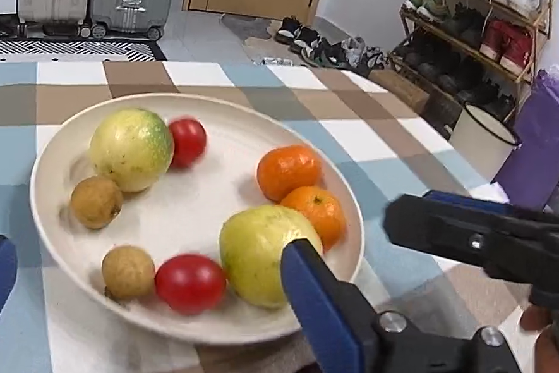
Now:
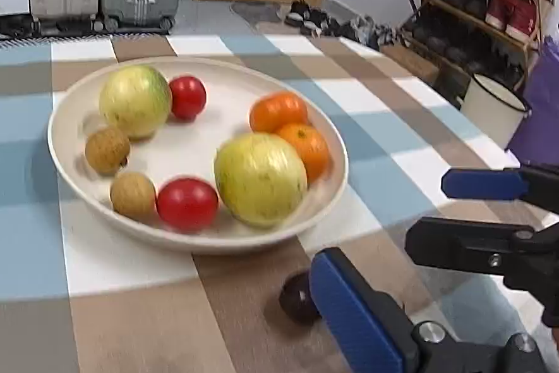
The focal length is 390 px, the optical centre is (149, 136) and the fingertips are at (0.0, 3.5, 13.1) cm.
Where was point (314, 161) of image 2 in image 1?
[330, 232]
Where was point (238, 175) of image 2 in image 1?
[249, 260]
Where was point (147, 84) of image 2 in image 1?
[147, 134]
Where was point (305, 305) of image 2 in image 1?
out of view
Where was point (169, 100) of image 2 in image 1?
[171, 153]
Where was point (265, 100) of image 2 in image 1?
[276, 155]
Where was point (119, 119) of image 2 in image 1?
[113, 173]
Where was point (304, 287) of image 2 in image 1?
out of view
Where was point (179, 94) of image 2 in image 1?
[178, 140]
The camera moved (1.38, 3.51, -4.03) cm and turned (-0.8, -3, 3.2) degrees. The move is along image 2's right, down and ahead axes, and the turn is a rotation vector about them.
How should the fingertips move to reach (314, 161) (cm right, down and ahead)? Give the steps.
In image 1: (330, 232)
Lens distortion: too large to triangulate
Estimated depth ≈ 27.3 cm
Right of the camera ≈ 12.4 cm
Down from the camera ≈ 1.9 cm
Offset = (right, down, depth) - fingertips = (12.4, 1.9, 27.3) - (0.0, 3.5, 13.1) = (12.4, -1.6, 14.2) cm
Is that point where the fingertips would close? no
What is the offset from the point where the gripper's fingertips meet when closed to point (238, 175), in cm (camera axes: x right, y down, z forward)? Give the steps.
In image 1: (249, 260)
Lens distortion: too large to triangulate
Estimated depth ≈ 23.6 cm
Right of the camera = (x - centre x) × depth / focal length = (238 - 149) × 23.6 / 390 = 5.4 cm
Down from the camera = (y - centre y) × depth / focal length = (175 - 136) × 23.6 / 390 = 2.4 cm
Offset = (right, down, depth) - fingertips = (5.4, 2.4, 23.6) - (0.0, 3.5, 13.1) = (5.4, -1.1, 10.5) cm
Is that point where the fingertips would close? no
